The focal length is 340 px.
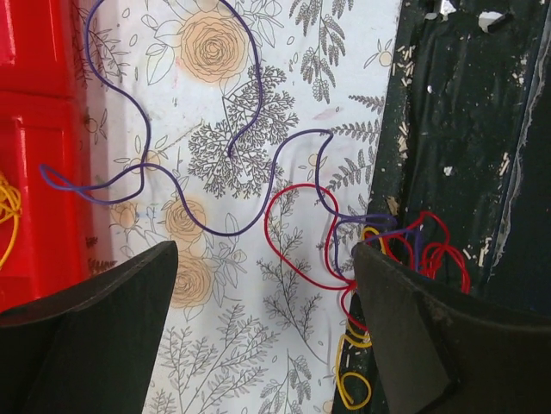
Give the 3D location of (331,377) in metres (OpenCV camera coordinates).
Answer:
(0.044, 0.117, 0.235)

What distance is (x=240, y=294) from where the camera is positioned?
0.225 metres

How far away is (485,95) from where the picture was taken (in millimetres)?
208

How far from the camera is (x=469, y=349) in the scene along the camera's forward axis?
6.5 cm

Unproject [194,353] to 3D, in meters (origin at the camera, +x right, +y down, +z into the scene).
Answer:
(-0.051, 0.099, 0.232)

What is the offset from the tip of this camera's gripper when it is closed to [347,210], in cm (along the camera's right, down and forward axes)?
(5.2, -1.8, 6.7)

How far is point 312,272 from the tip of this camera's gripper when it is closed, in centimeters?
8.2

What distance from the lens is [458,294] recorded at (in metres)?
0.090

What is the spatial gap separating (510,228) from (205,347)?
0.218 m

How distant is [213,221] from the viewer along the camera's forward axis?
0.217 m

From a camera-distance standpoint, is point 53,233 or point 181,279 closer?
point 53,233

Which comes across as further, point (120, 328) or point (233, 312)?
point (233, 312)

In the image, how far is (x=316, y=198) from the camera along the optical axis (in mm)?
215

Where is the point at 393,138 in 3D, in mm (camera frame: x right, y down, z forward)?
(82, -47, 221)

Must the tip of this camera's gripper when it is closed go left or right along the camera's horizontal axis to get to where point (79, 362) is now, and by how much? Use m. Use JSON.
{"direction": "left", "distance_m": 0.040}

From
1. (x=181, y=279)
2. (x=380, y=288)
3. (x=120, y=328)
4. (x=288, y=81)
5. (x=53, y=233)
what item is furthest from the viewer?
(x=181, y=279)

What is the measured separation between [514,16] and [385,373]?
0.718 feet

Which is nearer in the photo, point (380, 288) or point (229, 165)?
point (380, 288)

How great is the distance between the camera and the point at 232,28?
0.198 m

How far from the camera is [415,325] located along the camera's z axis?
0.293 feet

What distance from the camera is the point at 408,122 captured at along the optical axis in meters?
0.221

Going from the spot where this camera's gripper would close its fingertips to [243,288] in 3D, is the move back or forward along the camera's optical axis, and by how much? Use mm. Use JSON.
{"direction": "forward", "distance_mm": 75}

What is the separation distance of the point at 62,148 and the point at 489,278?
27.2 cm

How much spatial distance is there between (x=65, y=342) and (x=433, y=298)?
0.085 meters

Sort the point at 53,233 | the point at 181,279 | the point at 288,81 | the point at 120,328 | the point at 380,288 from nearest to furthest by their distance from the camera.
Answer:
the point at 120,328
the point at 380,288
the point at 53,233
the point at 288,81
the point at 181,279

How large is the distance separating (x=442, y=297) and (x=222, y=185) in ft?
0.499
